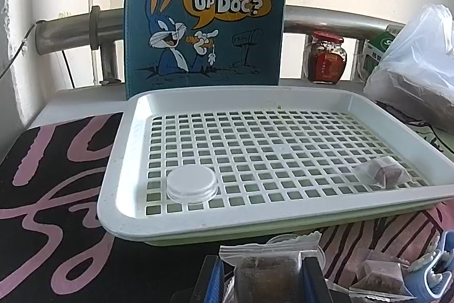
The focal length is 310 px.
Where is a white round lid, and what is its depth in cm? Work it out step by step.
Pixel: (192, 182)
Edge pixels: (165, 188), (217, 181)
Apparent size = √((217 − 165)² + (188 − 181)²) = 52 px
True size ≈ 3.9 cm
Distance from the camera = focal length × true size ÷ apparent size = 310 × 3.9 ÷ 52 = 23.2 cm
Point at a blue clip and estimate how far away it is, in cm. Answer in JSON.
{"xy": [440, 266], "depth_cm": 19.0}
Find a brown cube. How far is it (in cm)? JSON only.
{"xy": [268, 296], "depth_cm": 11.5}
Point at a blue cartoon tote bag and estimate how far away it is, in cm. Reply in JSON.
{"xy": [206, 7], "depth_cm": 42.2}
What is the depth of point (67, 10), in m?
0.560
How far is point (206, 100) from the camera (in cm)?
37.7
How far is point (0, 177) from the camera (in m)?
0.243
